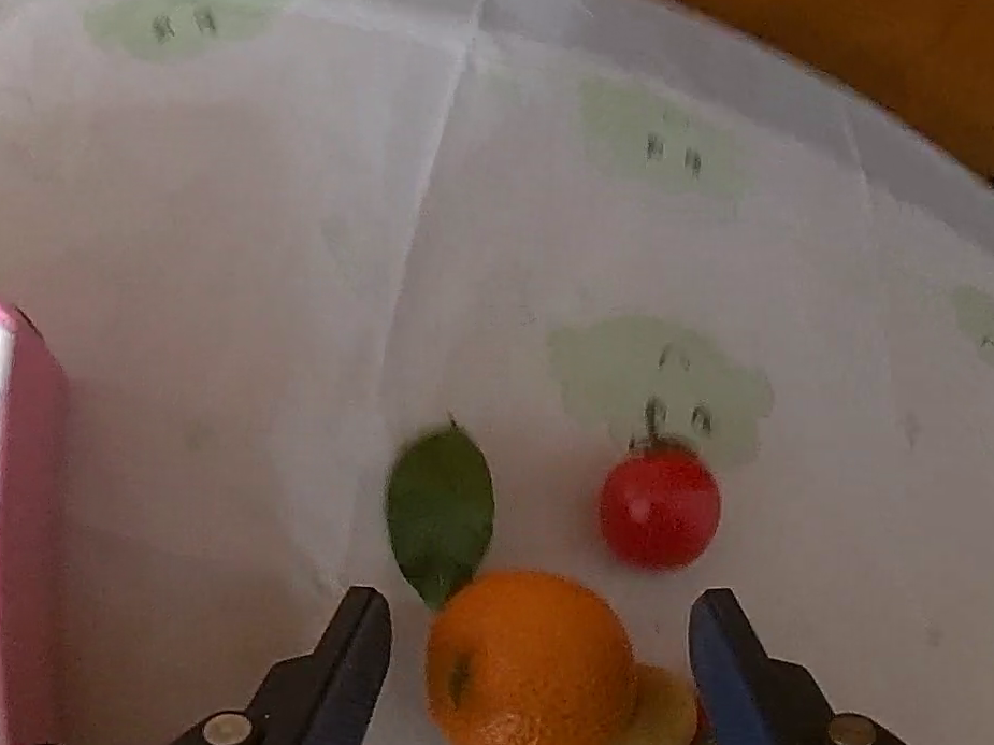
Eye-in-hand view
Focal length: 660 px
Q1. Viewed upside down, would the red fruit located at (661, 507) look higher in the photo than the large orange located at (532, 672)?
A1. no

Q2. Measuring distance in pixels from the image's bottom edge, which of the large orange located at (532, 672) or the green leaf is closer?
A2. the large orange

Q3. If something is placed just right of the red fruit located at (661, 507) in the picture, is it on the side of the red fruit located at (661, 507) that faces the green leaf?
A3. no

